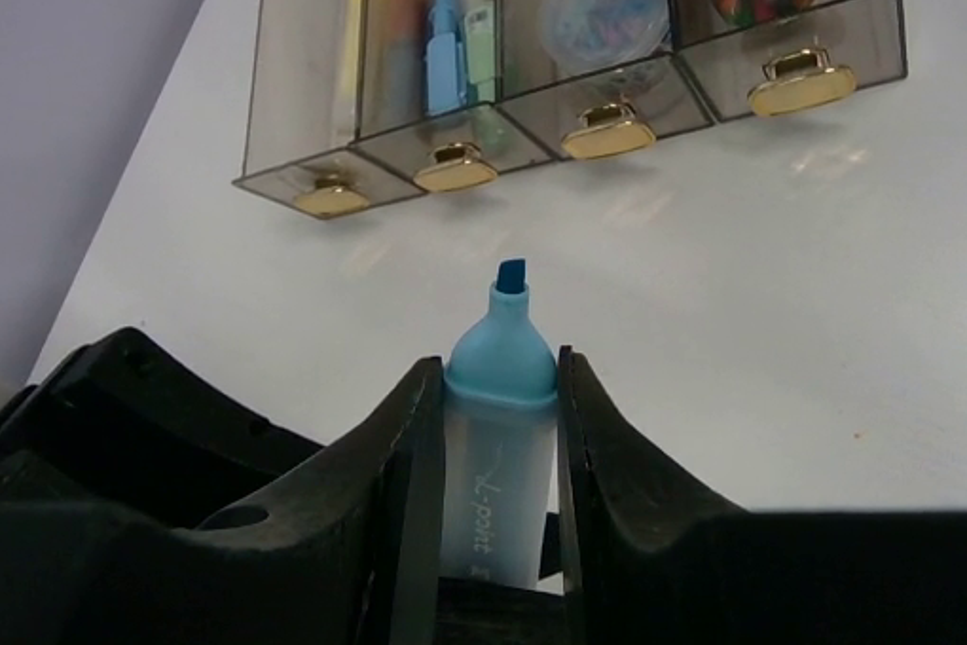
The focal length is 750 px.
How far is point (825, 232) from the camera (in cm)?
30.1
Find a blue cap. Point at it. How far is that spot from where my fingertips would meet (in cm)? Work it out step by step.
Where the fingertips would meet: pixel (504, 376), depth ~ 14.9 cm
Blue cap: pixel (503, 367), depth ~ 13.9 cm
Ahead = object depth - fingertip depth = 13.9 - 14.9 = -1.0 cm
Right of the fingertips ~ 0.0 cm
Down from the fingertips ~ -0.3 cm
Distance = sqrt(ahead**2 + right**2 + down**2) = sqrt((-1.0)**2 + 0.0**2 + (-0.3)**2) = 1.0 cm
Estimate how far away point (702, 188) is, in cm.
33.2
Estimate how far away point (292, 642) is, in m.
0.055
